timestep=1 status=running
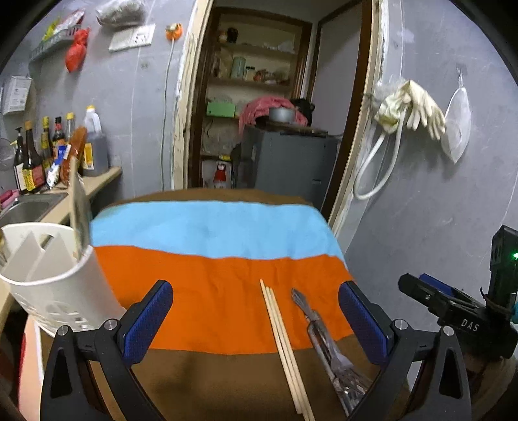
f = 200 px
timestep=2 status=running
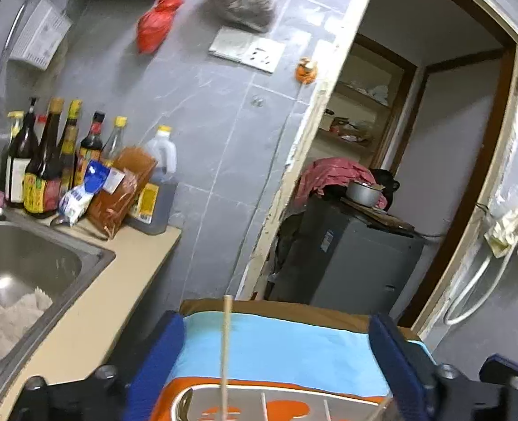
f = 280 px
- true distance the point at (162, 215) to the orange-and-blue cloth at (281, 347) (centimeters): 42.1
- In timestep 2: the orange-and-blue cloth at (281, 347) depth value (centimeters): 39.2
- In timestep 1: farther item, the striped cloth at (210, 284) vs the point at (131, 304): striped cloth at (210, 284)
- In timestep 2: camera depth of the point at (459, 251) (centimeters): 83.2
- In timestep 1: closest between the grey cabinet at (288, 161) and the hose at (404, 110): hose
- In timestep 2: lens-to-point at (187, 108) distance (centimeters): 65.9
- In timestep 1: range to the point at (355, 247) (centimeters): 92.4
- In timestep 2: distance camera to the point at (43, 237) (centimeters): 44.6
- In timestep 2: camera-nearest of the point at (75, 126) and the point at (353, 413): point at (353, 413)
